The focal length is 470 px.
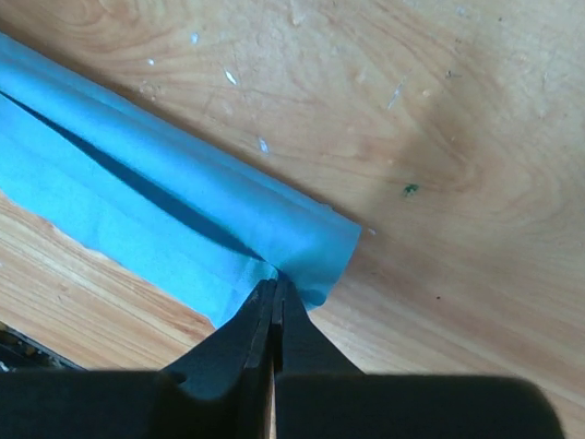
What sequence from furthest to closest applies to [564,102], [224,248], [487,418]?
[224,248] → [564,102] → [487,418]

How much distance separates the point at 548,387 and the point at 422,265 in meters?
0.059

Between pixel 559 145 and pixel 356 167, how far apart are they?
0.168ft

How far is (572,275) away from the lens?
0.129 metres

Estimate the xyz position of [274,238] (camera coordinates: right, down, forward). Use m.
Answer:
(-0.005, 0.006, 0.141)

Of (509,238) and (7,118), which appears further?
(7,118)

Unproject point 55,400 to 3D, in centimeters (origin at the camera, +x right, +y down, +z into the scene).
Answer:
(-1.6, 1.2, 3.2)

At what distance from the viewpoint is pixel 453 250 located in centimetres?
13.6

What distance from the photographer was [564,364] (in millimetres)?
142

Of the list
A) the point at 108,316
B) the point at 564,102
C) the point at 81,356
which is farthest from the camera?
the point at 81,356

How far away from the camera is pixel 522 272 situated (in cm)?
13.3

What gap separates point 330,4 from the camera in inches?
4.58

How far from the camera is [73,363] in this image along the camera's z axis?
22.0 centimetres

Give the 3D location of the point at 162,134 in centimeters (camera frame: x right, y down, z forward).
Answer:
(-3.9, -2.5, 14.2)

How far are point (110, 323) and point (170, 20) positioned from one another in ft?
0.421

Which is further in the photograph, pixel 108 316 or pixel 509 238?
pixel 108 316

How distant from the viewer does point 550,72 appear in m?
0.109

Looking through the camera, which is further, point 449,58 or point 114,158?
point 114,158

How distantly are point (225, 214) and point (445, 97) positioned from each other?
0.233ft

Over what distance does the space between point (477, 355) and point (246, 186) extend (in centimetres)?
9.2

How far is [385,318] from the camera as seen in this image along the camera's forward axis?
154 mm

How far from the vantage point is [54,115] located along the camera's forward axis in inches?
5.73

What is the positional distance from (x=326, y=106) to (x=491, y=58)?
4.2cm
